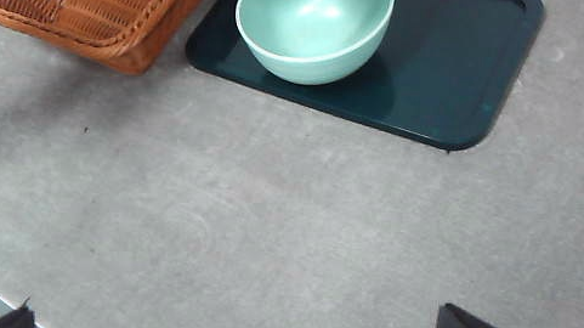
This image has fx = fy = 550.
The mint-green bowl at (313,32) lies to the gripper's right.
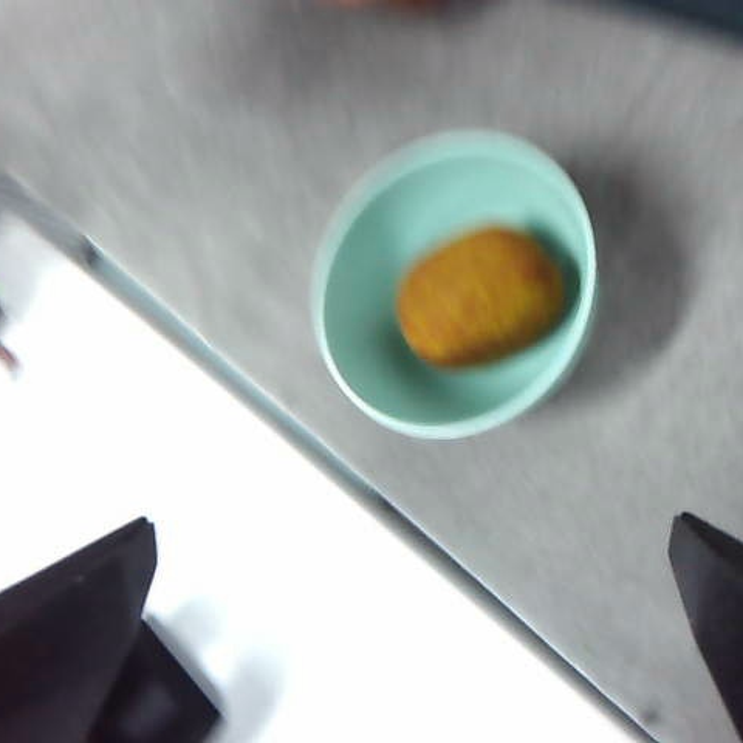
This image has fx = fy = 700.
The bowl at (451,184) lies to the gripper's right.
